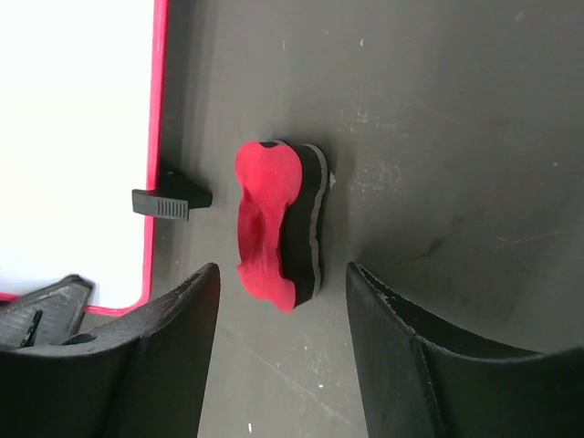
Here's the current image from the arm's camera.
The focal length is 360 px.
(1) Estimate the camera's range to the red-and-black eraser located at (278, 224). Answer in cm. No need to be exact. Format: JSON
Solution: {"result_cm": 15}
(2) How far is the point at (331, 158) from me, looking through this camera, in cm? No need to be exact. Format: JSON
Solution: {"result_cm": 15}
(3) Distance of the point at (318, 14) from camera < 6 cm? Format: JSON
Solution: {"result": false}
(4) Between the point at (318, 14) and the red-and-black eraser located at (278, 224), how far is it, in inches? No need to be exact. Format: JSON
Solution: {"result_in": 3}
